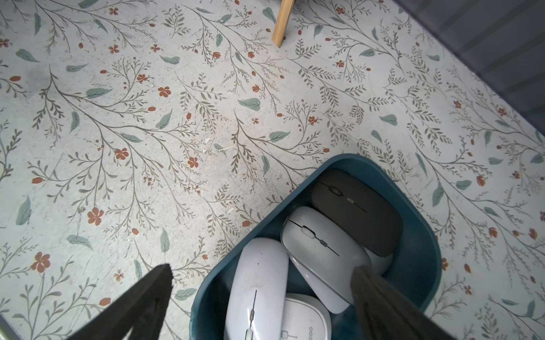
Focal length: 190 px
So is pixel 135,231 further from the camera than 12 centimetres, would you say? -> Yep.
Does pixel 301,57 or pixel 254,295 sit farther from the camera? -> Pixel 301,57.
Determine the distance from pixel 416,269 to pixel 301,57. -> 31.2 centimetres.
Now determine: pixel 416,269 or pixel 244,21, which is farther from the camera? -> Pixel 244,21.
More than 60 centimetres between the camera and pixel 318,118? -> Nope.
